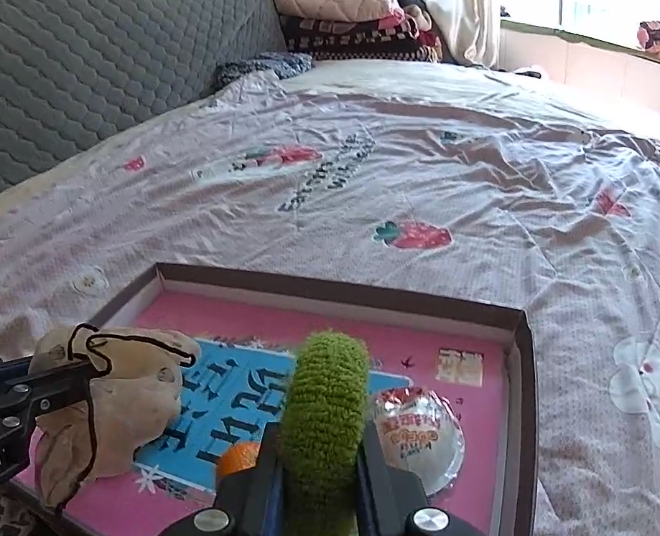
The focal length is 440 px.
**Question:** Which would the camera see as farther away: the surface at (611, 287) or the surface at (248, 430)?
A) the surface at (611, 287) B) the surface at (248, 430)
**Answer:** A

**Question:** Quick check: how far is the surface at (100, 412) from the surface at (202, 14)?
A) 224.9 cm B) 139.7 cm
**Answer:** B

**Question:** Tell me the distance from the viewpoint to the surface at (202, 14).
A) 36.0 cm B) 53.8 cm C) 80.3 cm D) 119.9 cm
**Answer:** D

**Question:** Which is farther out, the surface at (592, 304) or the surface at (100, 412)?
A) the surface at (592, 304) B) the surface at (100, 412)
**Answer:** A

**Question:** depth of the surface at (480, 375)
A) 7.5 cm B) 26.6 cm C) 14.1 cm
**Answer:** B

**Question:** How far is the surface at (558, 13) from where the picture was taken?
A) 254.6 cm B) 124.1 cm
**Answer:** A

